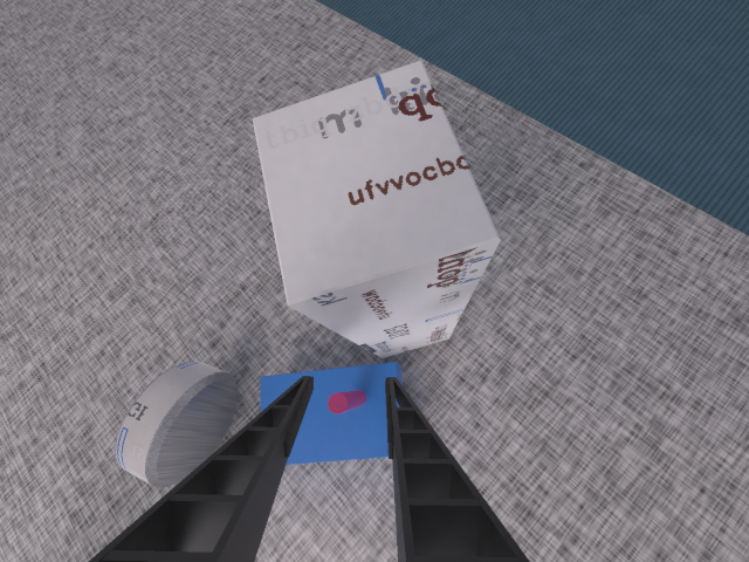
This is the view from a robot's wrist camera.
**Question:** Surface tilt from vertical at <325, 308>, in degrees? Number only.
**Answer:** 0

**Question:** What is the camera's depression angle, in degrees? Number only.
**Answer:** 71

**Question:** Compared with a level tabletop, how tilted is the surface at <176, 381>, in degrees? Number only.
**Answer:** 46

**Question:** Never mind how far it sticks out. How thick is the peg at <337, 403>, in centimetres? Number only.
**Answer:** 1

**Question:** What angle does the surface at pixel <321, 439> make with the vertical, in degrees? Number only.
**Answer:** 90

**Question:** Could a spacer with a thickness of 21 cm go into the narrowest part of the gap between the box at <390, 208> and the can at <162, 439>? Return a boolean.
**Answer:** False

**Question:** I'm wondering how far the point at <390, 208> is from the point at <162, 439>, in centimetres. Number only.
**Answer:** 22

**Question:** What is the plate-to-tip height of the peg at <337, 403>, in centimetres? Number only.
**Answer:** 6

